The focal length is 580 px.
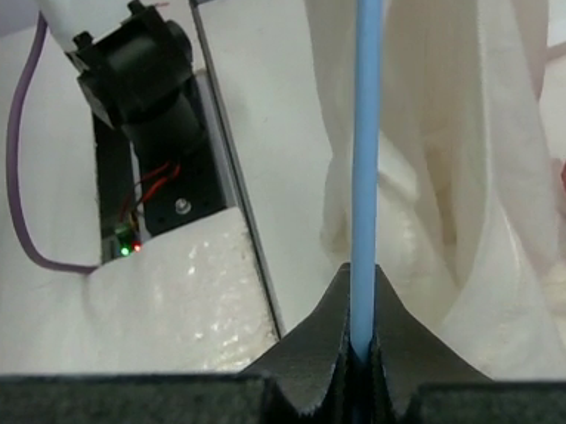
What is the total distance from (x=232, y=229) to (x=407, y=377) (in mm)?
424

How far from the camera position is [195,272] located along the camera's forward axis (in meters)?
0.48

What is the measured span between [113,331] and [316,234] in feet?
0.57

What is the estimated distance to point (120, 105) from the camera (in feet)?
1.55

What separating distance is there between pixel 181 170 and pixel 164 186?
2.1 cm

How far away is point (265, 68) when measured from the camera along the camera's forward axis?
2.059 ft

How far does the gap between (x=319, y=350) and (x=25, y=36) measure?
786 millimetres

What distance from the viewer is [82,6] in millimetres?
431

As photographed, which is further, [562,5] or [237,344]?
[562,5]

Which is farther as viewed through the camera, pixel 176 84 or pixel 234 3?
pixel 234 3

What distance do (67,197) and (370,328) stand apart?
527 mm

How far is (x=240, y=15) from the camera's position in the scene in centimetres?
70.2

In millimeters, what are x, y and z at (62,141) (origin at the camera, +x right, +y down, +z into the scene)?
(-223, -74, 631)

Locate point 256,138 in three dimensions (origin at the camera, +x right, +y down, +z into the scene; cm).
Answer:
(-2.4, -7.1, 56.7)

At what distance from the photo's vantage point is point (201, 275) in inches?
18.95

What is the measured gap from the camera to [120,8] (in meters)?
0.44

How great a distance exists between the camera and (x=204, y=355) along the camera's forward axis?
1.439ft

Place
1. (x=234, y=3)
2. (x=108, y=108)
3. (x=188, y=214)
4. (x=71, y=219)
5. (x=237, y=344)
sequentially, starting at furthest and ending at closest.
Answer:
(x=234, y=3)
(x=71, y=219)
(x=188, y=214)
(x=108, y=108)
(x=237, y=344)

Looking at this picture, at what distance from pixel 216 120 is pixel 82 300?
210mm

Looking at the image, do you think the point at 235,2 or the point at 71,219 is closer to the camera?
the point at 71,219

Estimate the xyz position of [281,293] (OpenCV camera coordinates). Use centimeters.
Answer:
(0.0, 6.2, 45.5)

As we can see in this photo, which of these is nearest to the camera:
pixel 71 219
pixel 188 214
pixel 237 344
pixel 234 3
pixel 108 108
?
pixel 237 344

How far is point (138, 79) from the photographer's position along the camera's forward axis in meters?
0.46
